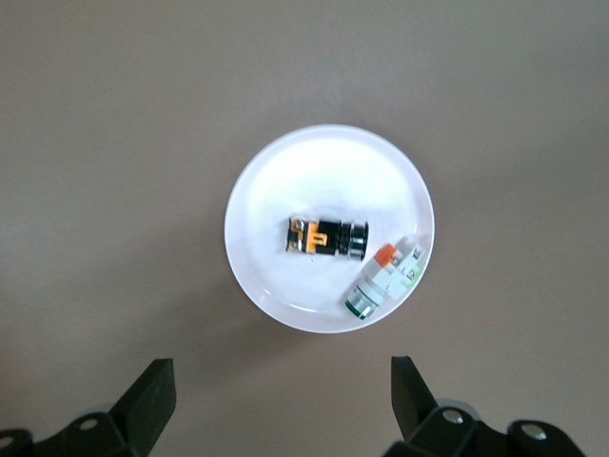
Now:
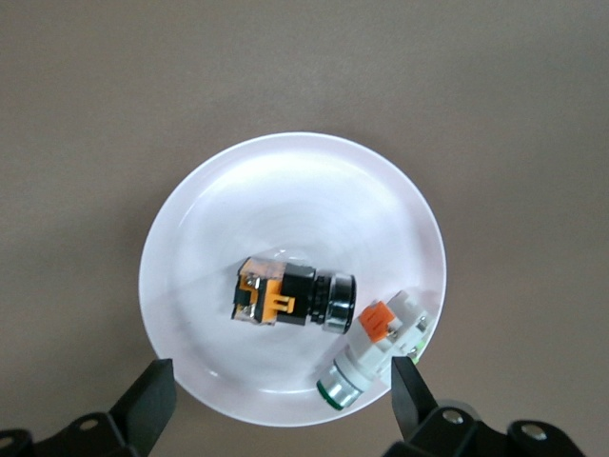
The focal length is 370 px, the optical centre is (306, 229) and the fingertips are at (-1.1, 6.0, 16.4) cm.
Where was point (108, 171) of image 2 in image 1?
[201, 161]
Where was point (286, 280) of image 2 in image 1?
[321, 224]
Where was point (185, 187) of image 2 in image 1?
[251, 166]
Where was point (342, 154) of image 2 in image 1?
[357, 139]
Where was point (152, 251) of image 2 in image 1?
[231, 212]
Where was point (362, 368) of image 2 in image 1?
[375, 287]
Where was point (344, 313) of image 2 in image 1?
[360, 246]
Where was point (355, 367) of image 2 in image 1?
[371, 286]
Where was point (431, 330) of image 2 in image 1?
[424, 263]
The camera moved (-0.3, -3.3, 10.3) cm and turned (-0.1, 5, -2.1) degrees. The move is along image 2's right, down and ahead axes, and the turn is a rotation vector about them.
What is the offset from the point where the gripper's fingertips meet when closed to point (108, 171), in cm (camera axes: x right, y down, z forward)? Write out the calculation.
Match in image 1: (201, 161)
Lens distortion: small
With the camera's turn undone = (201, 161) rotated by (0.1, -5, 2.1) degrees = (168, 154)
Parallax in x = 168 - 108 = 60 px
Pixels from centre = 168 - 306 = -138 px
Depth = (focal length × move right - pixels from centre × move ahead) / parallax = (370 × (-0.3) - (-138) × 10.3) / 60 = (-111 - (-1421.4)) / 60 = 1310.4 / 60 = 21.8 cm
Right of the camera ≈ -11.8 cm
Down from the camera ≈ -3.5 cm
Offset = (right, down, depth) - fingertips = (-11.8, -3.5, 21.8) - (-1.1, 6.0, 16.4) = (-10.7, -9.5, 5.4) cm
Would the fingertips close on that exact spot? no
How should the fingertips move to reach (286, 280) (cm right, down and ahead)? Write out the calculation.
Match in image 1: (321, 224)
Lens distortion: small
With the camera's turn undone = (321, 224) rotated by (0.1, -5, 2.1) degrees = (289, 223)
Parallax in y = 223 - 280 = -57 px
Pixels from centre = 223 - 229 = -6 px
Depth = (focal length × move down - pixels from centre × move ahead) / parallax = (370 × (-3.3) - (-6) × 10.3) / (-57) = (-1221 - (-61.8)) / (-57) = -1159.2 / (-57) = 20.3 cm
Right of the camera = (x - centre x) × depth / focal length = (286 - 306) × 20.3 / 370 = -1.1 cm
Down from the camera = (y - centre y) × depth / focal length = (280 - 229) × 20.3 / 370 = 2.8 cm
Offset = (right, down, depth) - fingertips = (-1.1, 2.8, 20.3) - (-1.1, 6.0, 16.4) = (0.0, -3.2, 3.9) cm
Would the fingertips close on that exact spot? no
